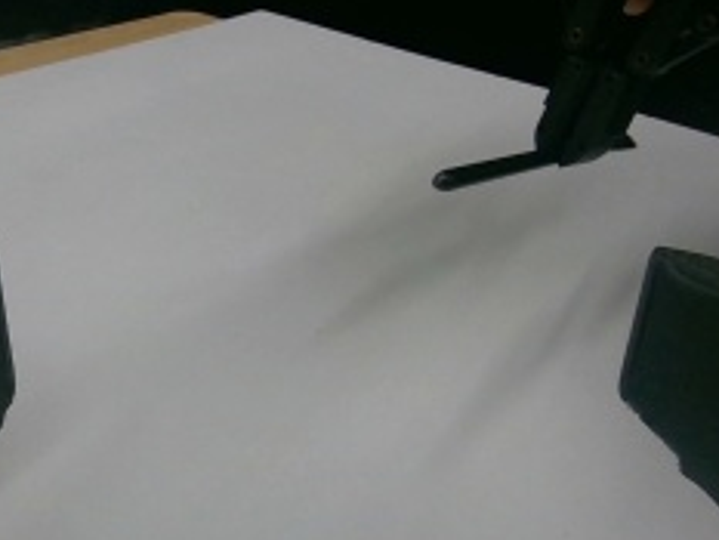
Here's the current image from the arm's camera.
1. Quick one: depth of the point at (519,168)?
10.9 inches
2. From this vantage point, how far off is the point at (399,137)?
18.5 inches
3. How much farther from the viewer is the point at (609,60) than the point at (507,504)?
2.3 inches
4. Which sits closer to the camera, the point at (149,10) or the point at (16,300), in this frame?
The point at (16,300)
5. depth from camera for the point at (66,350)
9.3 inches
